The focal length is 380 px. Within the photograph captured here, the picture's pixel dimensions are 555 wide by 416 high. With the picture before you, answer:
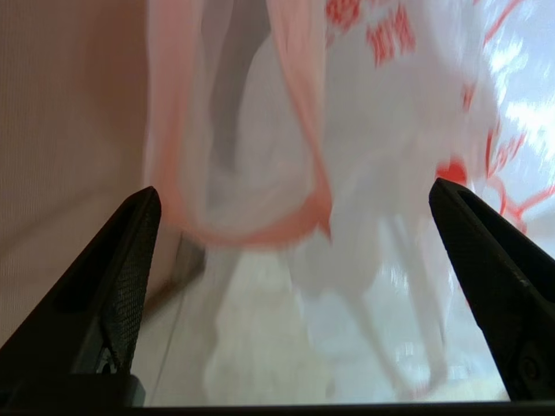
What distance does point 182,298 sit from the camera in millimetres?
420

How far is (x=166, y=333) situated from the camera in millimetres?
444

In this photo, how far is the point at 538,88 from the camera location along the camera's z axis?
222 mm

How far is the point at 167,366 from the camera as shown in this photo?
18.04 inches

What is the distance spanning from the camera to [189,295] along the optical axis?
0.415 metres

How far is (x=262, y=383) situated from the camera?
41.9 centimetres

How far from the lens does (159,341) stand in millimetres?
453

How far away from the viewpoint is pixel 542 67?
0.719 ft

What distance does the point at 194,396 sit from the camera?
1.513 ft
